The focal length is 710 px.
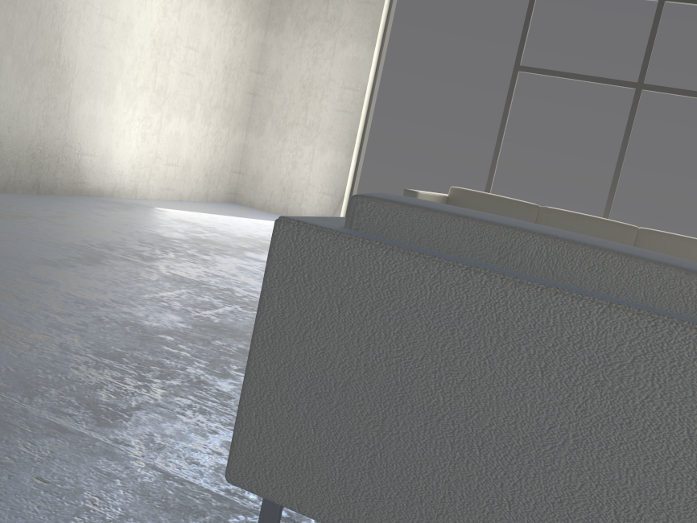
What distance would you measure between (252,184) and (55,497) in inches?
234

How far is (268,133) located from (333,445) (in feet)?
20.2

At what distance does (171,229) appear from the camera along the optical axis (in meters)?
4.66

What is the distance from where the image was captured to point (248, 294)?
3.25m

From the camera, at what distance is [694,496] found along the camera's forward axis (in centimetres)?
87

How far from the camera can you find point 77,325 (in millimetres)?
2293

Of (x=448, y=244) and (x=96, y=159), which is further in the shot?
(x=96, y=159)

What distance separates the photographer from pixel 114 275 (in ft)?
10.1

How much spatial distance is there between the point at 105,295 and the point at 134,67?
10.8 feet

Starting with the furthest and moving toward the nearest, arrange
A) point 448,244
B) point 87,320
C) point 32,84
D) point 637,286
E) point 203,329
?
1. point 32,84
2. point 203,329
3. point 87,320
4. point 448,244
5. point 637,286

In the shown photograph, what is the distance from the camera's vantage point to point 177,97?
19.8 ft

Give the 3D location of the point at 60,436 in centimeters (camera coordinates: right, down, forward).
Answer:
(-61, 37, 153)

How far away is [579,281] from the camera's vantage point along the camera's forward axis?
97 centimetres

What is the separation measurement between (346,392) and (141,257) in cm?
272

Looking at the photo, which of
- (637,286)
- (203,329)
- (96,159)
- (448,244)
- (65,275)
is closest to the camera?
(637,286)

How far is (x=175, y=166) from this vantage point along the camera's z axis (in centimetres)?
625

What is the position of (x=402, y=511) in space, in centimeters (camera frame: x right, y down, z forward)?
(8, 36, 102)

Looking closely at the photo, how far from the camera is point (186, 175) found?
6421 millimetres

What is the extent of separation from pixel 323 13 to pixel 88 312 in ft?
16.3

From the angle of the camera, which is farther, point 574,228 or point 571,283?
point 574,228

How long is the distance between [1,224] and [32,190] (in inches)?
53.5

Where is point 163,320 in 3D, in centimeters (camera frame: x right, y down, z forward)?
(-66, 21, 255)

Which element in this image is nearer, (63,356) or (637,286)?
(637,286)
